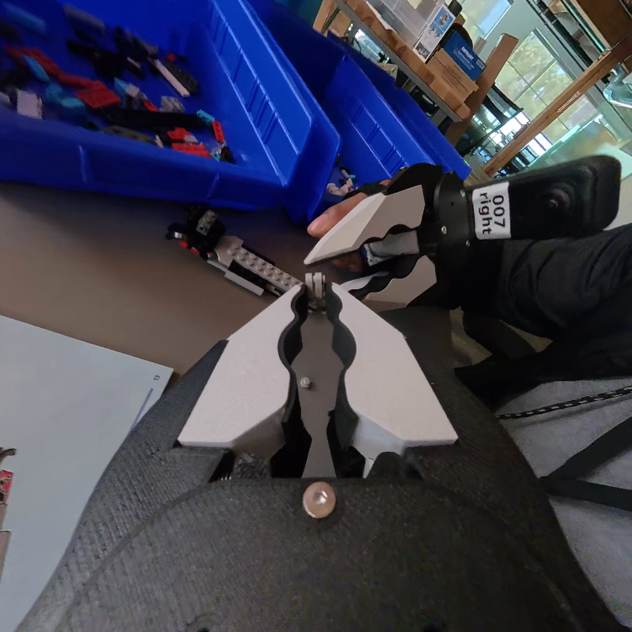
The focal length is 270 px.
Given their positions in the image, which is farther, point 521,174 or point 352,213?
point 521,174

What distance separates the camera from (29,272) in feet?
0.508

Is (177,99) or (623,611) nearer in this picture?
(623,611)

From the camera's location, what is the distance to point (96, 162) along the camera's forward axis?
164 mm

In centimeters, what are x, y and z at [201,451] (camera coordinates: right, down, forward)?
(-2.6, 3.1, 6.3)

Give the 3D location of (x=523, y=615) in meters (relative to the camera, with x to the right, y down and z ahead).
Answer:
(0.029, 0.042, 0.038)

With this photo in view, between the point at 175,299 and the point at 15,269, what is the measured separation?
0.079 metres

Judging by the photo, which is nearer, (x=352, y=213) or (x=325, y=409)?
(x=352, y=213)

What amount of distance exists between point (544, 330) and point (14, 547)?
52.1 centimetres

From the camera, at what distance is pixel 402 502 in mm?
50

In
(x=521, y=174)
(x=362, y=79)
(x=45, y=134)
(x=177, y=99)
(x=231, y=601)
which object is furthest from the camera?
(x=362, y=79)

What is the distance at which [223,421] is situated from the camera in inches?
2.71

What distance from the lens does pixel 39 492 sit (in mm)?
116

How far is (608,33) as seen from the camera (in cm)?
426.6

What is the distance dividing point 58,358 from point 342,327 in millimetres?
149

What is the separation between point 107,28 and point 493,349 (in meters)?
0.700

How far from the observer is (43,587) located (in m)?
0.105

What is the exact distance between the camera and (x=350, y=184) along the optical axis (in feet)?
1.367

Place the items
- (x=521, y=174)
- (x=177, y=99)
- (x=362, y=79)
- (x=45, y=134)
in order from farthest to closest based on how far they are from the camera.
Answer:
(x=362, y=79), (x=177, y=99), (x=521, y=174), (x=45, y=134)

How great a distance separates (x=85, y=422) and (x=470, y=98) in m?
1.921

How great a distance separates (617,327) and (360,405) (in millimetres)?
368

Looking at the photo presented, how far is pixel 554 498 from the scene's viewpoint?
25.9cm

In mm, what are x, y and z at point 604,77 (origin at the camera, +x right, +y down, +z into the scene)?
(5076, -4185, 4714)
